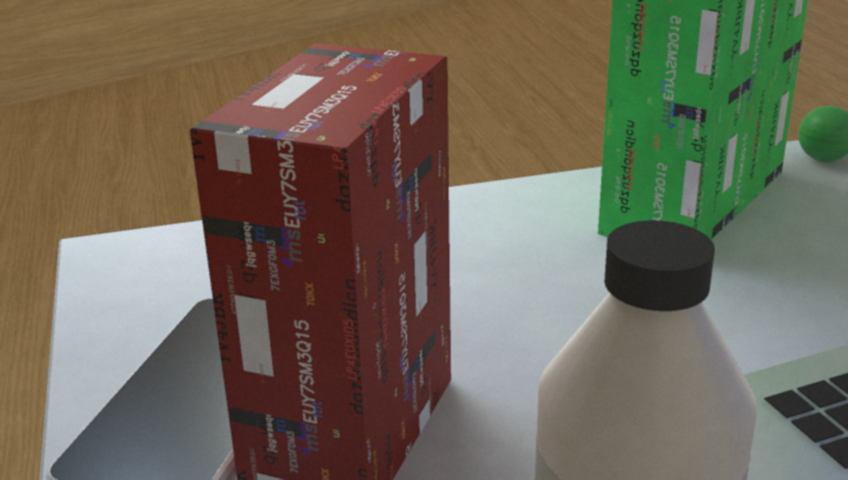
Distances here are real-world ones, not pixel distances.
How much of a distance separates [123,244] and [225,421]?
21.7cm

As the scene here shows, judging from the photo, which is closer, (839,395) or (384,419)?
(384,419)

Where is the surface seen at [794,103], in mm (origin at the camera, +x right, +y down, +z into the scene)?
(980, -361, 2789)

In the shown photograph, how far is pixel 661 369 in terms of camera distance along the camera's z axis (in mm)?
296

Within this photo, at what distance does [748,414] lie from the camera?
12.14 inches

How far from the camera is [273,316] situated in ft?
1.36

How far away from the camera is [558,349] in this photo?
557 mm

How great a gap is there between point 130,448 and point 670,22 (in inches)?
14.14

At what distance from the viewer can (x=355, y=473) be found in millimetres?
437

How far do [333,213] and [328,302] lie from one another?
0.128ft

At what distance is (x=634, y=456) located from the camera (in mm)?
296

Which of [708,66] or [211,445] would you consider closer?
[211,445]

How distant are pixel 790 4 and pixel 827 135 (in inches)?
4.69

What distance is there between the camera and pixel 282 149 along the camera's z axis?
1.233 feet

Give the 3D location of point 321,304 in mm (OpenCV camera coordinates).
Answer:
(-39, 25, 402)

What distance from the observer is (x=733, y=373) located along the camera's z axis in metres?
0.31

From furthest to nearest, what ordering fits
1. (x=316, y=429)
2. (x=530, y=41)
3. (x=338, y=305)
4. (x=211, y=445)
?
(x=530, y=41) > (x=211, y=445) > (x=316, y=429) > (x=338, y=305)
